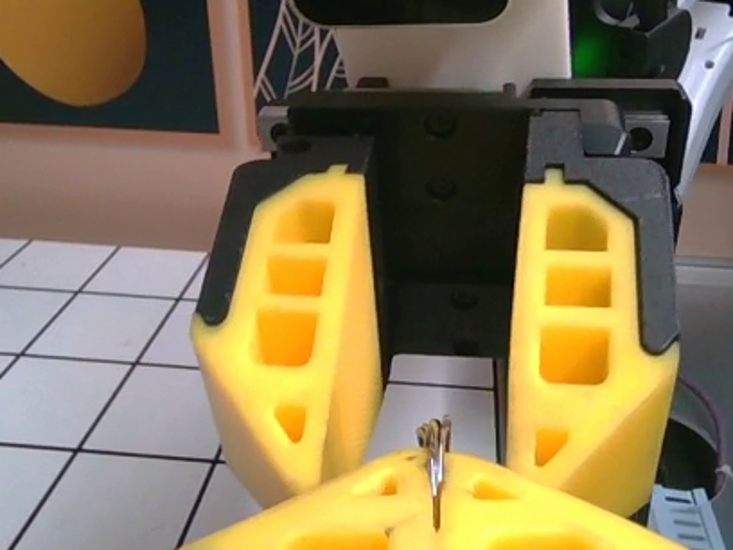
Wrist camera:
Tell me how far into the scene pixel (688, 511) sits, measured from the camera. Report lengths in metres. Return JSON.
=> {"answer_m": 0.467}
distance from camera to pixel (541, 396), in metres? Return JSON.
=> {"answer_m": 0.103}
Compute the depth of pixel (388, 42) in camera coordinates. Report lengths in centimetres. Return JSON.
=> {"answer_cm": 15.7}
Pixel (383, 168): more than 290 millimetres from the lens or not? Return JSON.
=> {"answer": false}
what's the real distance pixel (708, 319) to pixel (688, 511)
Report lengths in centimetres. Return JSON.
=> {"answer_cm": 25.0}
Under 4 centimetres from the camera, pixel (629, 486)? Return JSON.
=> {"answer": false}
